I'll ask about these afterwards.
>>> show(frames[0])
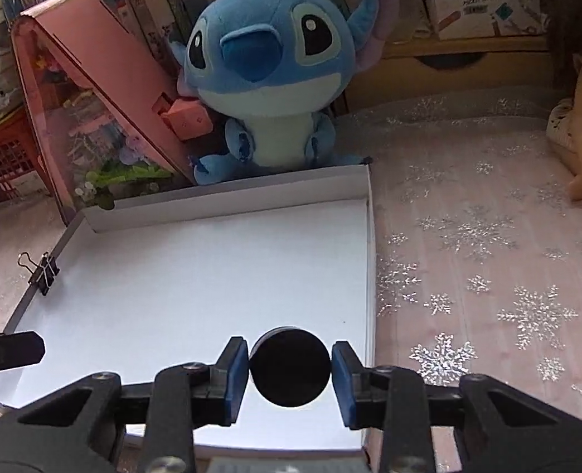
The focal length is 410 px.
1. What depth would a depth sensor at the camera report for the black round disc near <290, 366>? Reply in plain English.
About 140 millimetres from the camera.
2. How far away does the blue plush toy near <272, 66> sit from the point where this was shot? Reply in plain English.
Around 297 millimetres.
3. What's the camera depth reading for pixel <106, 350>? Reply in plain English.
Roughly 293 millimetres.
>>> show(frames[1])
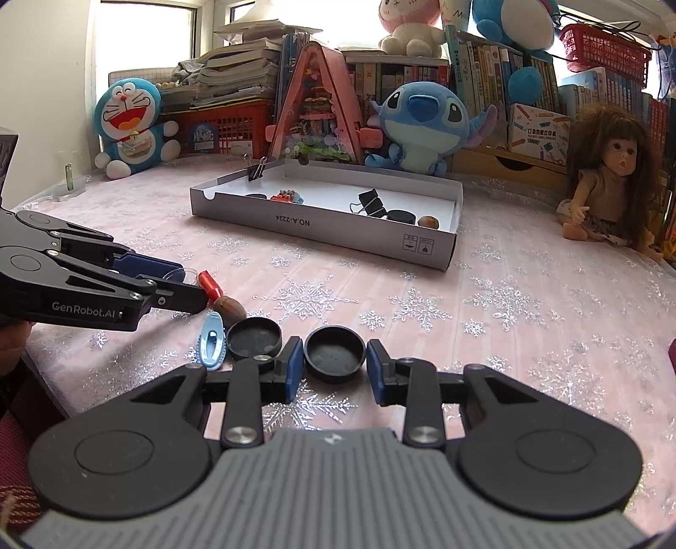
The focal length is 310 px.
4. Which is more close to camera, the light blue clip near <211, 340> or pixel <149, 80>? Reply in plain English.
It looks like the light blue clip near <211, 340> is nearer.
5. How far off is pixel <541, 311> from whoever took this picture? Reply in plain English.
That's 215 millimetres.
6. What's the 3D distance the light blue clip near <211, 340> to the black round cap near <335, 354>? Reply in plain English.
Somewhere around 72 millimetres.
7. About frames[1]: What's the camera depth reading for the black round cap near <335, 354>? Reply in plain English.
I'd estimate 155 millimetres.
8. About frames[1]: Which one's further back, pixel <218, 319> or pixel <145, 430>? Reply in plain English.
My answer is pixel <218, 319>.
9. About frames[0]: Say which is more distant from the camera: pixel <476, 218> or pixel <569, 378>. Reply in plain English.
I think pixel <476, 218>.
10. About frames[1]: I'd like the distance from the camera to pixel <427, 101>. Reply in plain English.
It's about 407 millimetres away.
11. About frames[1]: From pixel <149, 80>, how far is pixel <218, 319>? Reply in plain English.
~845 millimetres
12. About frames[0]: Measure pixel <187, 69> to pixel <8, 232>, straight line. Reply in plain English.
366 millimetres
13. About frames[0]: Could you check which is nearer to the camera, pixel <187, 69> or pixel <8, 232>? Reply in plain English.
Pixel <187, 69> is closer.
